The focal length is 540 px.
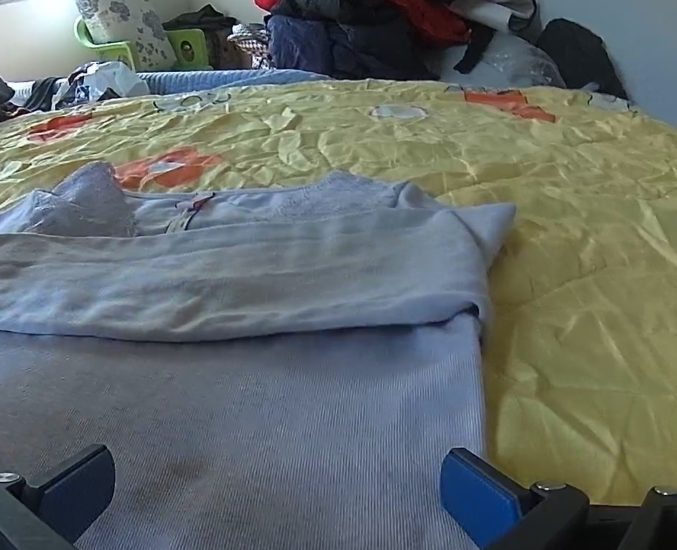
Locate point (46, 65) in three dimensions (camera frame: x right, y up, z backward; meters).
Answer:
(-1.302, 1.002, -2.090)

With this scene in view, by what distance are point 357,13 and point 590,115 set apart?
3.400 feet

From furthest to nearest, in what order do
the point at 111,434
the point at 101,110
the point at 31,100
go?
the point at 31,100, the point at 101,110, the point at 111,434

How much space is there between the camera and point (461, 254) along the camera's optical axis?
0.256 metres

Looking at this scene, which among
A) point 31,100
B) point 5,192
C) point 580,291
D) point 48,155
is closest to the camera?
point 580,291

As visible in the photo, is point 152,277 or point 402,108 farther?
point 402,108

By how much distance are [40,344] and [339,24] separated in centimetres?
149.4

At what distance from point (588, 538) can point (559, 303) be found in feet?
0.579

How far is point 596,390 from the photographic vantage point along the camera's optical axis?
0.616 feet

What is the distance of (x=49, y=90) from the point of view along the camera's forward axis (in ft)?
3.687

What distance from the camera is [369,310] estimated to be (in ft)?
0.717

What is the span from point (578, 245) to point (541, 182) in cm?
10.3

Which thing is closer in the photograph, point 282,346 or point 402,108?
point 282,346

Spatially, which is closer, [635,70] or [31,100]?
[31,100]

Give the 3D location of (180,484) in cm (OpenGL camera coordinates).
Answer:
(-4.7, -6.3, -15.1)

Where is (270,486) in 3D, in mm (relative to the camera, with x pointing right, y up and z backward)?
(-20, -63, -152)

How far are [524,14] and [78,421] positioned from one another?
6.442 ft

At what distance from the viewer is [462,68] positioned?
1.602m

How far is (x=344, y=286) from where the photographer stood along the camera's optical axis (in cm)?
25.1

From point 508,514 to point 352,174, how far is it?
33.8 cm

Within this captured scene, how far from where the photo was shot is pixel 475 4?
1.546 metres

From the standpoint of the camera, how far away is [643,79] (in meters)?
1.692

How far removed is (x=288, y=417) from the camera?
0.178 m
